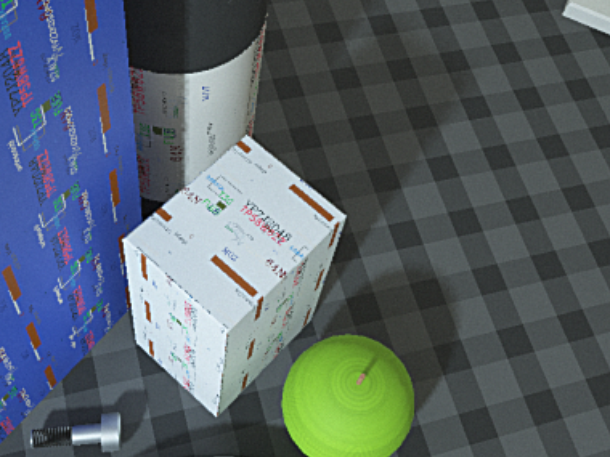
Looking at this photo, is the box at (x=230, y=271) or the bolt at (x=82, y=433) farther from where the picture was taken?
The bolt sits farther back.

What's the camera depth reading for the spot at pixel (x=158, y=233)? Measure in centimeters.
Approximately 37.6 cm.

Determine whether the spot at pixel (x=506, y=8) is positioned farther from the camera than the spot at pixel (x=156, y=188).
yep

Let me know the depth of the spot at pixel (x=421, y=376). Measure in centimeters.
It's roughly 49.5 cm from the lens.

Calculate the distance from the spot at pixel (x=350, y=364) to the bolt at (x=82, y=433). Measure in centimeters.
Somewhere around 14.1 cm.

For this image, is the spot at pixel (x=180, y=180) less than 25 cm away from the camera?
nope

